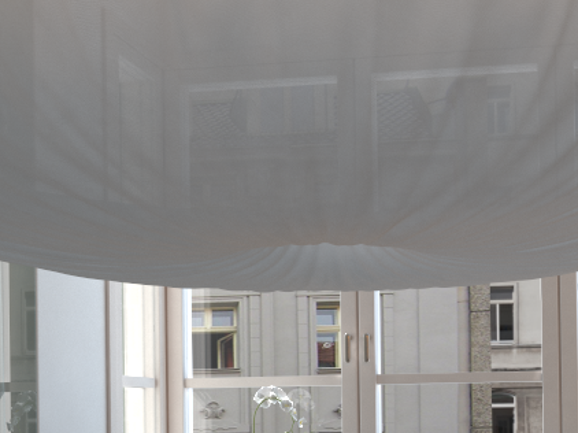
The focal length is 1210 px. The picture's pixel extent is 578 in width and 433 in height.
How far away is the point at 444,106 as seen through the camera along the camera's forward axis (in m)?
1.19

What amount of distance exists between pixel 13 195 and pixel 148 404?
20063 millimetres

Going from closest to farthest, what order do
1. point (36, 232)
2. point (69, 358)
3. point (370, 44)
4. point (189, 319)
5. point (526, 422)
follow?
point (370, 44), point (36, 232), point (69, 358), point (189, 319), point (526, 422)

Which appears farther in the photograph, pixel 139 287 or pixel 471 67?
pixel 139 287

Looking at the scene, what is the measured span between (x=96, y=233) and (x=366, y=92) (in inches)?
19.5

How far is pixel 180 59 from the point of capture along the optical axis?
1163 millimetres

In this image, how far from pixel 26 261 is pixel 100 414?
6.71 ft

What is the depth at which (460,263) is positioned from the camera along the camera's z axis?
1793mm

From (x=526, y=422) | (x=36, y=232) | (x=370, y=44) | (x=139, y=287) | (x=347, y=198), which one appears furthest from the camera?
(x=526, y=422)

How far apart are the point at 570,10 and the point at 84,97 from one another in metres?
0.47

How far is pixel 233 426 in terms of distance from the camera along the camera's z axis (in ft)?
208

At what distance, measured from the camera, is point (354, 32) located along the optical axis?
3.71ft

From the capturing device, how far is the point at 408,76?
1.16 meters

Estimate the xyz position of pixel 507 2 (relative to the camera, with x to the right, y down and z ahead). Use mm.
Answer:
(199, -193, 1127)

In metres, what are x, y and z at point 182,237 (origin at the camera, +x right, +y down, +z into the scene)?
(-0.13, 0.03, 1.53)

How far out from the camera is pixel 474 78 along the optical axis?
1.17 metres

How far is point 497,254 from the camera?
165 cm

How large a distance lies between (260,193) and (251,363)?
63.0 m

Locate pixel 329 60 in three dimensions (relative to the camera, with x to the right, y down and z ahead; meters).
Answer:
(0.04, -0.14, 1.15)

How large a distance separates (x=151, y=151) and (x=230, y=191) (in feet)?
0.37

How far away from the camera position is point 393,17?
1.13 meters

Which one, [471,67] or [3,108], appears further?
[3,108]

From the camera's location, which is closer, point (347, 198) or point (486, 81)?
point (486, 81)
